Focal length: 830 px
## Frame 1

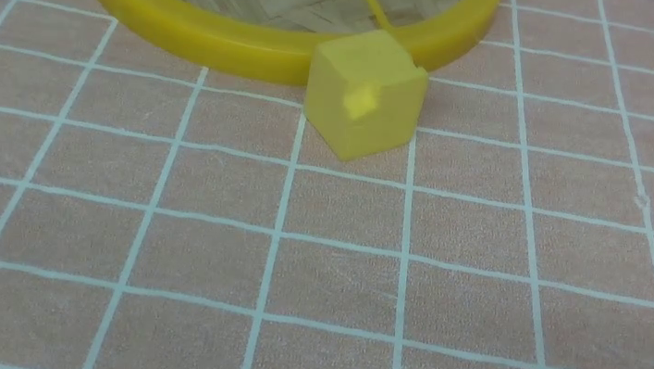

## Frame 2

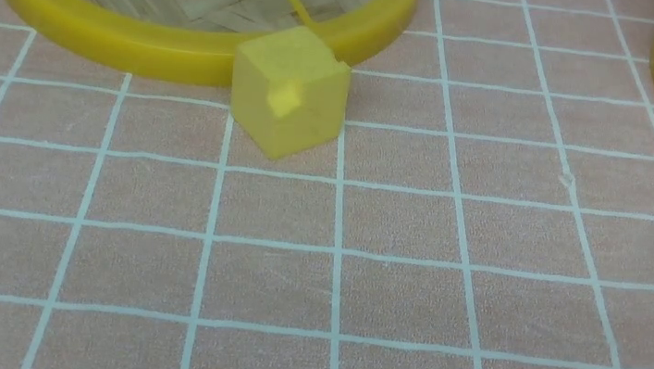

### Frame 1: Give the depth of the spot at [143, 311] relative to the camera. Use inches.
11.4

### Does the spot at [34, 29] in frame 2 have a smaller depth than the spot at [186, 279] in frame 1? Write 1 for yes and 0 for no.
0

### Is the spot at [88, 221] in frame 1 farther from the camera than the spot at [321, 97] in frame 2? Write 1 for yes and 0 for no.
0

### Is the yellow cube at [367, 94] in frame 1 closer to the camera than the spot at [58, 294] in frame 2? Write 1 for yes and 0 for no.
0

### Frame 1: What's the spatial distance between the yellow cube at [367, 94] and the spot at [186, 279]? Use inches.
4.4

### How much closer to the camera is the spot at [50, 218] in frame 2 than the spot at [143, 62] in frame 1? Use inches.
3.4

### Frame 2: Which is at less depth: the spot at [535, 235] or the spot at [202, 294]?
spot at [202, 294]

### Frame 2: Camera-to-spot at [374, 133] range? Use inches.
15.8

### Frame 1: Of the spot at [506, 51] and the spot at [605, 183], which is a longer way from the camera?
spot at [506, 51]

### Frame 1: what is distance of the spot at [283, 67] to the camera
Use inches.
15.7

